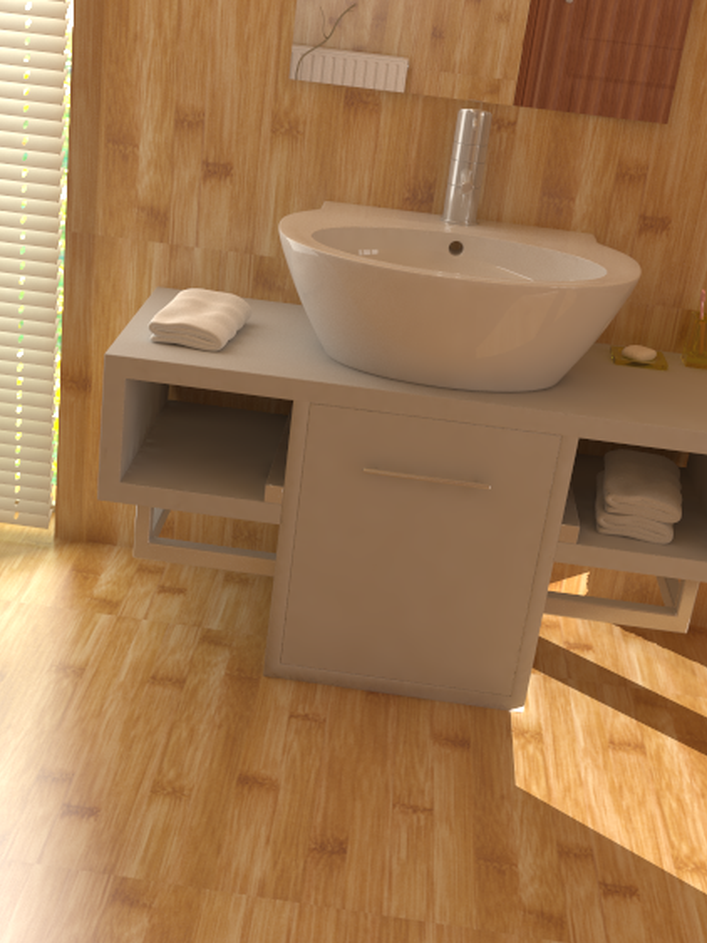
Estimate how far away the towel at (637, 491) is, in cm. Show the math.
Edge pixels: (602, 486), (680, 486)
Physical span ≈ 14.3 cm
Span in pixels = 680 - 602 = 78 px
Focal length ≈ 1490 px
Distance from the camera = focal length × physical span / span in pixels = 1490 × 14.3 / 78 = 273.2 cm
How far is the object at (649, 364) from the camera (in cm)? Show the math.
Edge pixels: (611, 355), (667, 362)
Physical span ≈ 10.7 cm
Span in pixels = √((667 - 611)² + (362 - 355)²) = 56 px
Distance from the camera = focal length × physical span / span in pixels = 1490 × 10.7 / 56 = 284.7 cm
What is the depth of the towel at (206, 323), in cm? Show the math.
Edge pixels: (158, 311), (242, 327)
Physical span ≈ 15.4 cm
Span in pixels = √((242 - 158)² + (327 - 311)²) = 86 px
Distance from the camera = focal length × physical span / span in pixels = 1490 × 15.4 / 86 = 266.8 cm
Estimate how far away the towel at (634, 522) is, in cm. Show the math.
Edge pixels: (597, 485), (671, 540)
Physical span ≈ 16.9 cm
Span in pixels = √((671 - 597)² + (540 - 485)²) = 92 px
Distance from the camera = focal length × physical span / span in pixels = 1490 × 16.9 / 92 = 273.7 cm
